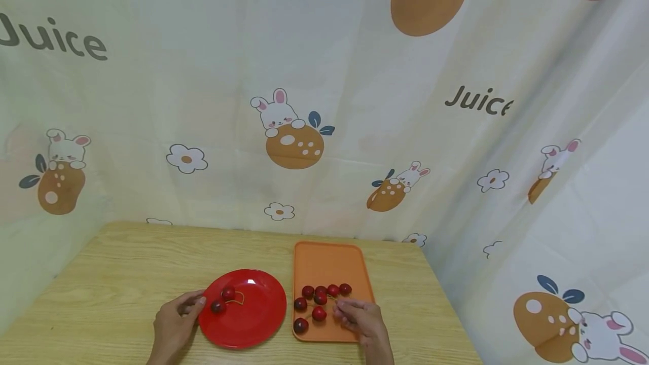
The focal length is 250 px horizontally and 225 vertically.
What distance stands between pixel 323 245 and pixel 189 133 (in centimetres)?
52.5

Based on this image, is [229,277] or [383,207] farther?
[383,207]

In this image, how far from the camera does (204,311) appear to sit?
0.55 meters

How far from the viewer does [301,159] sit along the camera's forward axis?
23.44 inches

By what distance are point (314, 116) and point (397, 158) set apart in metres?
0.27

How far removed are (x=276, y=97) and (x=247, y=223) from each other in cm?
45.4

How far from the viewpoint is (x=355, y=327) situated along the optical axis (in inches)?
22.83

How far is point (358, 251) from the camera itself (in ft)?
2.63

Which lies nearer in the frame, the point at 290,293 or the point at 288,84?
the point at 288,84

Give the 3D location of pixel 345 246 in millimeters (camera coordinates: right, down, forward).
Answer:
(103, 233, 814)

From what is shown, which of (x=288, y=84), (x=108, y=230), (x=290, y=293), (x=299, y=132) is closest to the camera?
(x=288, y=84)

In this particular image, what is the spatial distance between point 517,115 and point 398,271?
1.844 ft

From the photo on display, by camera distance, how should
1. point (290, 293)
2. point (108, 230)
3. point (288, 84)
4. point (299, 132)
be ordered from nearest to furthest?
point (288, 84) < point (299, 132) < point (290, 293) < point (108, 230)

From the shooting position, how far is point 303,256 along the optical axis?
0.74 meters

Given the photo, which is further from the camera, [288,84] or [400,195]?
[400,195]

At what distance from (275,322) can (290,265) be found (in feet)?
0.55

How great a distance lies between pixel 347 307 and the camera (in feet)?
1.86

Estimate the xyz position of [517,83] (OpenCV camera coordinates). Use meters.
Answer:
(0.462, -0.251, 0.567)

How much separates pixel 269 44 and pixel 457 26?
1.120ft

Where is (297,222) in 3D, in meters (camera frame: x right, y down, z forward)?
(-0.052, 0.136, 0.775)

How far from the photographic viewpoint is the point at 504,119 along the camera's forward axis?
0.62m

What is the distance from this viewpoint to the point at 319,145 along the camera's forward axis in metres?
0.57

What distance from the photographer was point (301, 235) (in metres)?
0.83
